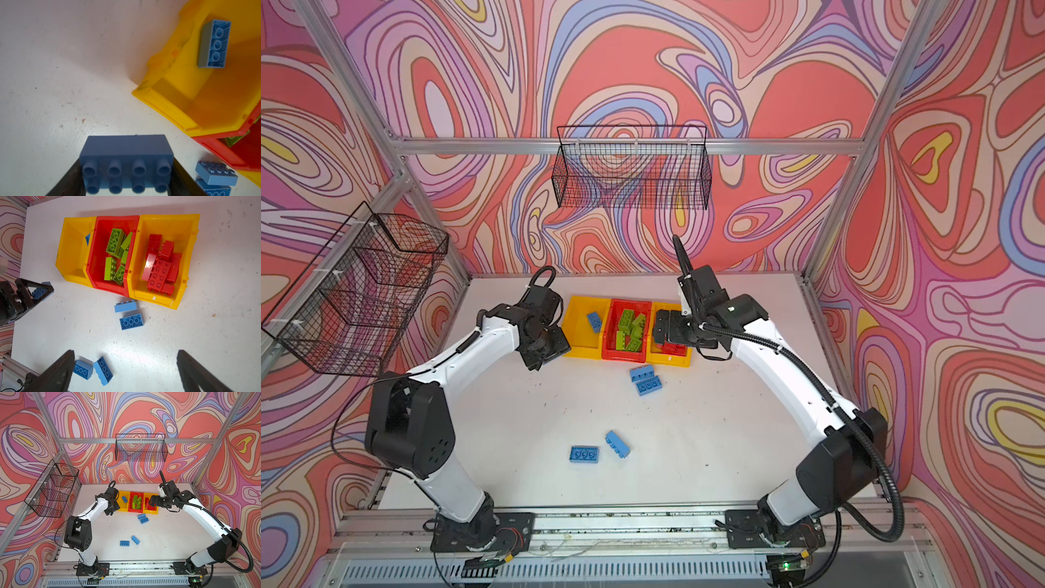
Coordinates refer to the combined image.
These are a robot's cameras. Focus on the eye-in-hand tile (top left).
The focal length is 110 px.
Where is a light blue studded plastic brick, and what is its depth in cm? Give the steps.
Position in the image: (126, 151)
Edge pixels: (80, 165), (173, 163)
Apparent span = √((173 − 80)² + (165 − 163)²) = 93 px
True span ≈ 6.2 cm
Depth = focal length × true span / apparent span = 110 × 6.2 / 93 = 7.3 cm
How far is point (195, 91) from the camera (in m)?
0.20
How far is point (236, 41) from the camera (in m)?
0.18
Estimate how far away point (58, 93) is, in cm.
17.0
